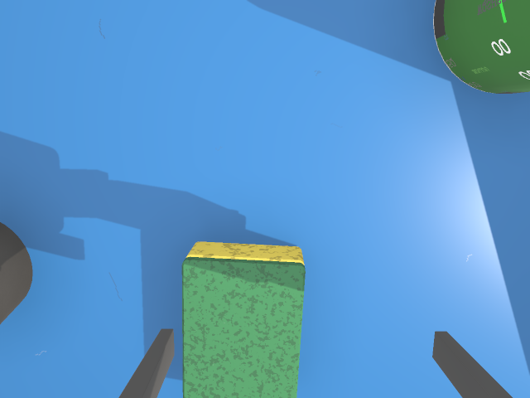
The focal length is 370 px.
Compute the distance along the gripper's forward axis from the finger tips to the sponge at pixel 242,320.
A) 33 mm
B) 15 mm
A
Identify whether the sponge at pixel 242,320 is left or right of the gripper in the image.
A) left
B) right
A
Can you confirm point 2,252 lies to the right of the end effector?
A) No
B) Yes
A
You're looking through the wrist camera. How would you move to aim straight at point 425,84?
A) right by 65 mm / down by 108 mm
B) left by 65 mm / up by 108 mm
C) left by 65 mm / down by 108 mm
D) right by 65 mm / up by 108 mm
D
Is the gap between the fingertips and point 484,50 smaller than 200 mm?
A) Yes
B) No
A
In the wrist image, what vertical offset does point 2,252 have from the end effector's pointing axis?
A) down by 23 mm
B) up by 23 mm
B
